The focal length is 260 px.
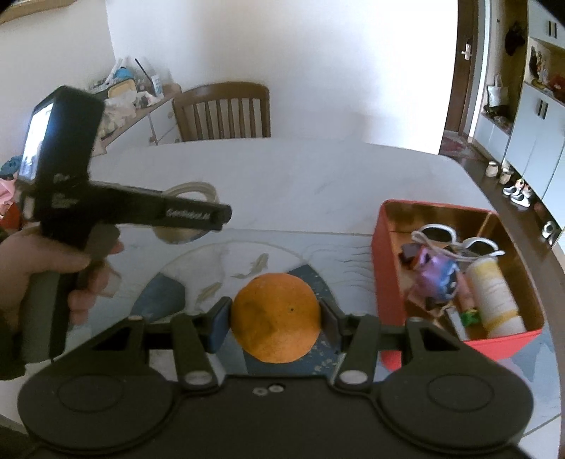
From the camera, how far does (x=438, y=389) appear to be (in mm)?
46

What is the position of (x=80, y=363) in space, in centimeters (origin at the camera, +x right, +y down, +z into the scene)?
(-5.4, 3.3, 5.1)

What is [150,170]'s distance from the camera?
1.694 feet

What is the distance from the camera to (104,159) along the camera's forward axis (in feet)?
2.008

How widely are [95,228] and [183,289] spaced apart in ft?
0.525

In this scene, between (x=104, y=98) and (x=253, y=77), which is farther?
(x=253, y=77)

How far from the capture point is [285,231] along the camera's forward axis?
0.352 metres

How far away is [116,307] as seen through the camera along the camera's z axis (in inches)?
11.00

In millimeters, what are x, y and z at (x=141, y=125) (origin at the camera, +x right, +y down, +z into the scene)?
(-500, -428, 809)

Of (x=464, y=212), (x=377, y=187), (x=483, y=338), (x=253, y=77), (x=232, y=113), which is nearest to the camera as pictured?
(x=483, y=338)

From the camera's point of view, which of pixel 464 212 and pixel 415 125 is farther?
pixel 415 125

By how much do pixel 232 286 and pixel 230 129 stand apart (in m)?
1.020

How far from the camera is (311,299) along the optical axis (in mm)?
124

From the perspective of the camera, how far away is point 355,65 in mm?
889

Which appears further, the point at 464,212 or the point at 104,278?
the point at 464,212

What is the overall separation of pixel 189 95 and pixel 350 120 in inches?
28.73

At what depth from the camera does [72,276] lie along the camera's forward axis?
0.144 m

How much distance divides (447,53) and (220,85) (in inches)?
40.19

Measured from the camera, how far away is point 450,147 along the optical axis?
207.4 centimetres

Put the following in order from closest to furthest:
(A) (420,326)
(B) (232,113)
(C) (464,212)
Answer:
(A) (420,326), (C) (464,212), (B) (232,113)

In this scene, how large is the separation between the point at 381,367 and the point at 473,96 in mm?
3076

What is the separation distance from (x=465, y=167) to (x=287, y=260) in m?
2.373

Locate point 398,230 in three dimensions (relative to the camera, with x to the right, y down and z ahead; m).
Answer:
(0.158, -0.015, 0.316)
